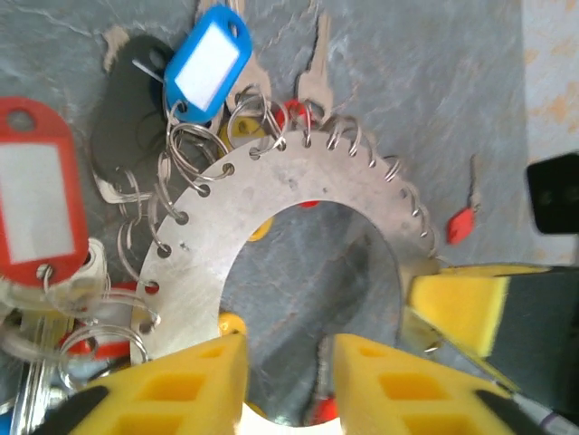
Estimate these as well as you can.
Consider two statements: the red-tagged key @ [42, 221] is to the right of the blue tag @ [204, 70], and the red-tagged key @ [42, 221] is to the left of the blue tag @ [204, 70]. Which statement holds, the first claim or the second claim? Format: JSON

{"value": "the second claim"}

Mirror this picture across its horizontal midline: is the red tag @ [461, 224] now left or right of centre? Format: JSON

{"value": "right"}

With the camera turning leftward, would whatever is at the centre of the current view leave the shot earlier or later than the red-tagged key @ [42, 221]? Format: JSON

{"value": "earlier"}

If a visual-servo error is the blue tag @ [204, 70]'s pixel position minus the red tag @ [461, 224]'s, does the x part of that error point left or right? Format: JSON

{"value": "left"}

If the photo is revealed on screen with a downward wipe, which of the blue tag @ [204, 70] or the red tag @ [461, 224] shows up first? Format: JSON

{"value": "the blue tag"}

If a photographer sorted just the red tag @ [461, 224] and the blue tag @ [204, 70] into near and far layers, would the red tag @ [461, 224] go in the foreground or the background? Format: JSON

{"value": "the background"}

